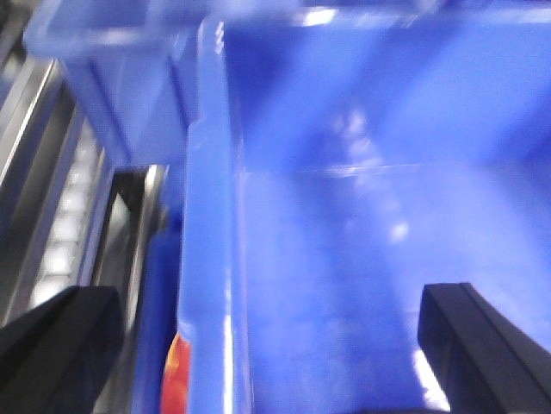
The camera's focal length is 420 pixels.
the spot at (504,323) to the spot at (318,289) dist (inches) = 10.6
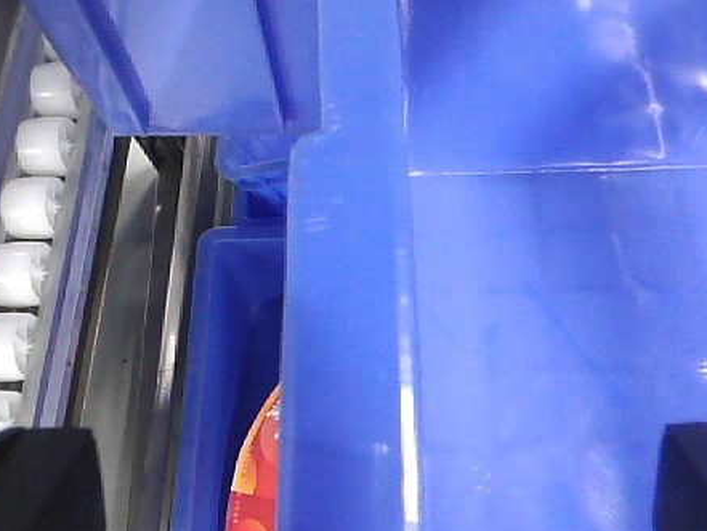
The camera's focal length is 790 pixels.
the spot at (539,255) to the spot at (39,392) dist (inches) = 9.0
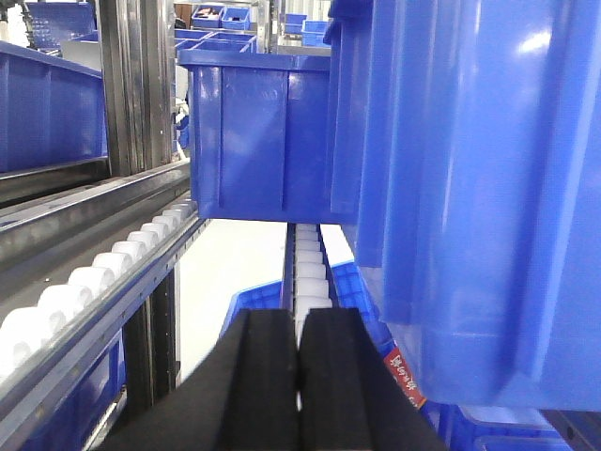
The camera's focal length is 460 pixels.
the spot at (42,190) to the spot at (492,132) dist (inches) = 26.9
